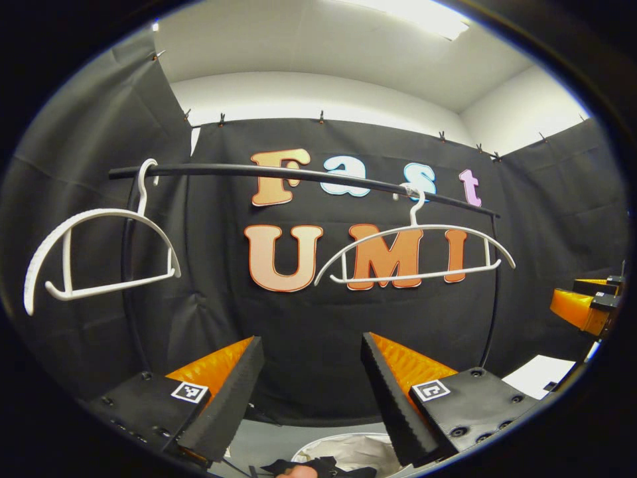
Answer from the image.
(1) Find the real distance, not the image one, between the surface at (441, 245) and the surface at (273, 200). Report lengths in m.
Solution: Taking depth into account, the surface at (441, 245) and the surface at (273, 200) are 0.856 meters apart.
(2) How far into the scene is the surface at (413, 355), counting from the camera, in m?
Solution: The distance from the camera to the surface at (413, 355) is 0.108 meters.
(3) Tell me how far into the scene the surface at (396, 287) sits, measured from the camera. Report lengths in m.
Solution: The camera is separated from the surface at (396, 287) by 0.923 meters.
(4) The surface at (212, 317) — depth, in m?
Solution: From the look of it, the surface at (212, 317) is 0.827 meters from the camera.
